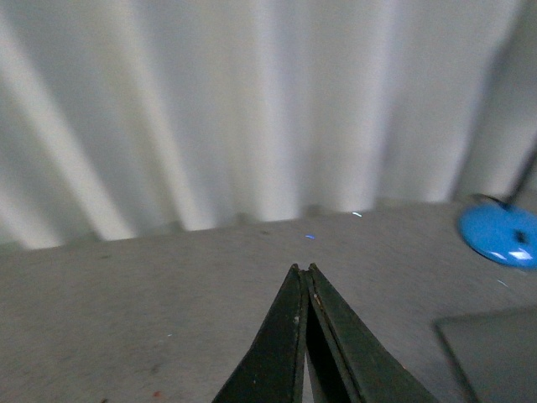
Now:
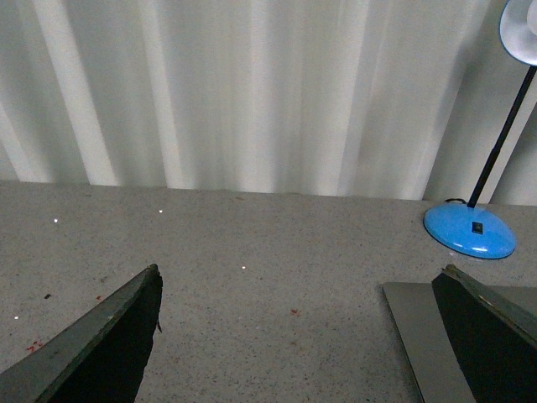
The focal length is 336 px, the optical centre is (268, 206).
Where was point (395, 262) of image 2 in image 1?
[442, 288]
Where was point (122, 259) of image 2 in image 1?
[166, 338]
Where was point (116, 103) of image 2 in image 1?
[114, 158]
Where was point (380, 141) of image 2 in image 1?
[400, 146]
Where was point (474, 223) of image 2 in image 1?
[516, 231]
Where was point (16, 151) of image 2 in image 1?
[16, 224]
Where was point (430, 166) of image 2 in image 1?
[457, 167]
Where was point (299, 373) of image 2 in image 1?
out of view
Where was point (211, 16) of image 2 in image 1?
[207, 53]
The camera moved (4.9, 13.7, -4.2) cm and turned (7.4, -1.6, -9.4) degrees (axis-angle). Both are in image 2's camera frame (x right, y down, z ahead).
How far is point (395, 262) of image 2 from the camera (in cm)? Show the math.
Same point in image 1: (442, 288)
Lens distortion: small
Without the rotation = (442, 288) rotated by (-7.4, 1.6, 9.4) degrees = (442, 368)
Disparity in y = 368 − 262 = 106 px
Pixels from centre = 368 − 206 = 162 px
Depth = (focal length × move down − pixels from centre × move ahead) ÷ disparity = (336 × 13.7 − 162 × (-4.2)) ÷ 106 = (4603.2 − (-680.4)) ÷ 106 = 5283.6 ÷ 106 = 49.8 cm
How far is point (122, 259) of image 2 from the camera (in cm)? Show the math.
Same point in image 1: (166, 338)
Lens distortion: small
Without the rotation = (166, 338) rotated by (-7.4, 1.6, 9.4) degrees = (146, 370)
Disparity in y = 370 − 259 = 111 px
Pixels from centre = 370 − 206 = 164 px
Depth = (focal length × move down − pixels from centre × move ahead) ÷ disparity = (336 × 13.7 − 164 × (-4.2)) ÷ 111 = (4603.2 − (-688.8)) ÷ 111 = 5292 ÷ 111 = 47.7 cm
